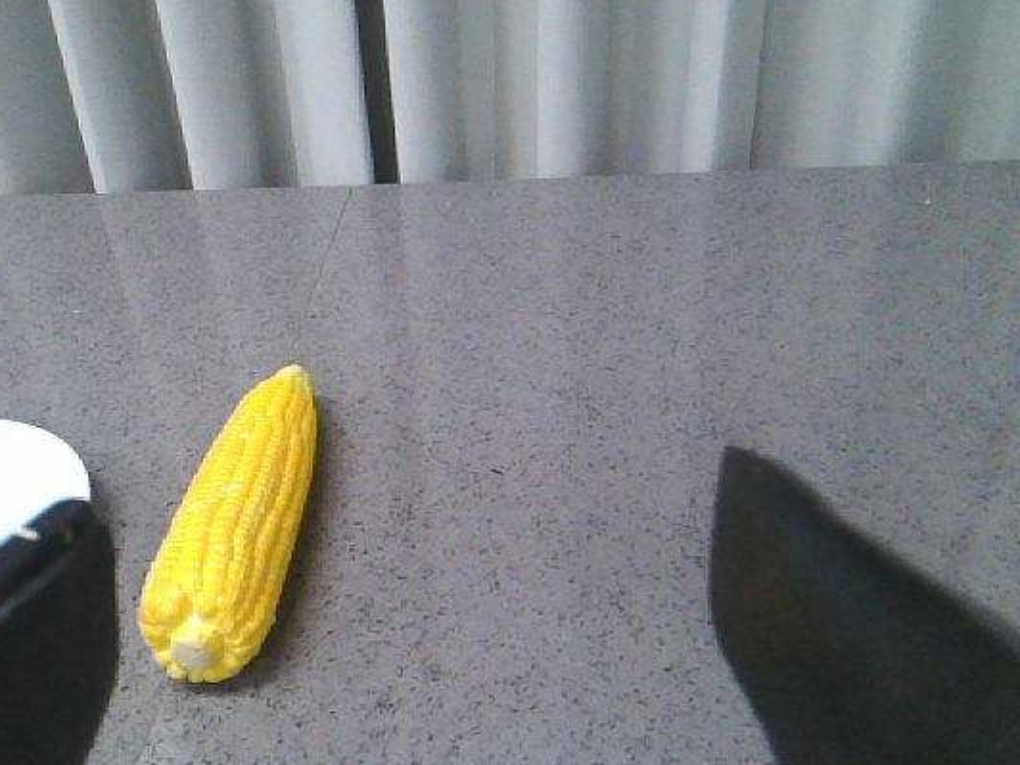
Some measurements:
If this photo were flipped left-to-right, on which side would the corn appear, left or right?
right

Would a gripper entering from the left border of the photo reach the corn sooner than one entering from the right border?
yes

